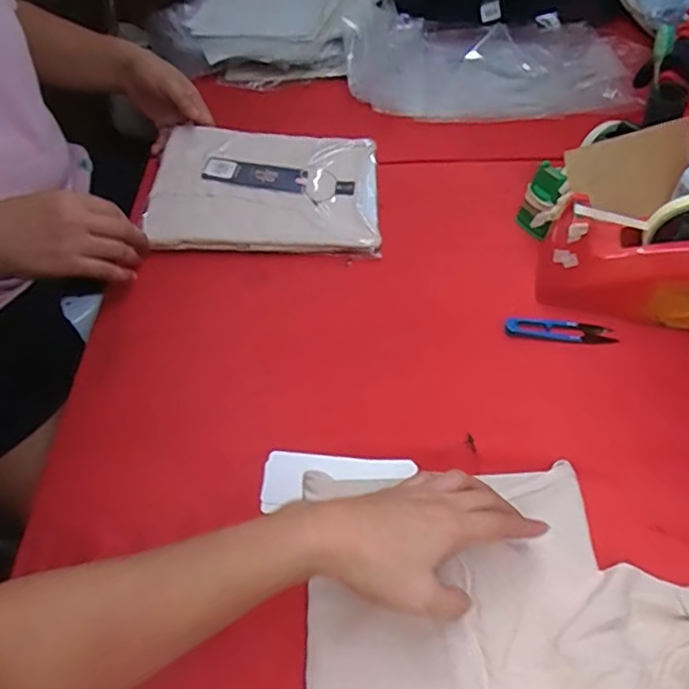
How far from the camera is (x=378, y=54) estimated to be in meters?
0.846

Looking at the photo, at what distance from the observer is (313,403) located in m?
0.646

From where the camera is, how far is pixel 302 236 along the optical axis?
62.6cm

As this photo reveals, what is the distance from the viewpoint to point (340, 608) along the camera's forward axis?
37.9cm

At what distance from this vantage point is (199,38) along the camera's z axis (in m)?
0.944

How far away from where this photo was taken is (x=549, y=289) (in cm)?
56.1

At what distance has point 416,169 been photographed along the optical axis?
743 mm

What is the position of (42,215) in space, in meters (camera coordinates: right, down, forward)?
(-0.270, -0.115, 0.514)

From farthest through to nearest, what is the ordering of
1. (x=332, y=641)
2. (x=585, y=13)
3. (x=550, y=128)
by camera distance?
(x=585, y=13)
(x=550, y=128)
(x=332, y=641)

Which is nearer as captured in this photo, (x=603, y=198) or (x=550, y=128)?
(x=603, y=198)

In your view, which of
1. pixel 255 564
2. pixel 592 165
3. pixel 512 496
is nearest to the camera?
pixel 255 564

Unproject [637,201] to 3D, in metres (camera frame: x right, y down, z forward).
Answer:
(0.307, -0.150, 0.604)

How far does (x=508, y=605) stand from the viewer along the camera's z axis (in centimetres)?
38.5

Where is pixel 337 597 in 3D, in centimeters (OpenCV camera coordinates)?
(-0.4, 16.8, 38.2)

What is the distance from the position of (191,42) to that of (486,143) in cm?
51.0

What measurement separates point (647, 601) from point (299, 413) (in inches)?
14.85

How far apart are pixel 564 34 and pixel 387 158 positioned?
47.0cm

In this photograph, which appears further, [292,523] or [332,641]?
[332,641]

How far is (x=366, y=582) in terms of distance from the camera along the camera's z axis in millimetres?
326

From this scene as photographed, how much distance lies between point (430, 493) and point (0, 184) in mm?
573

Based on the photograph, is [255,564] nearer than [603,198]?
Yes

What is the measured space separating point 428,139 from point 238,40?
412 mm

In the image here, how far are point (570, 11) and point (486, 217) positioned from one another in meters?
0.543
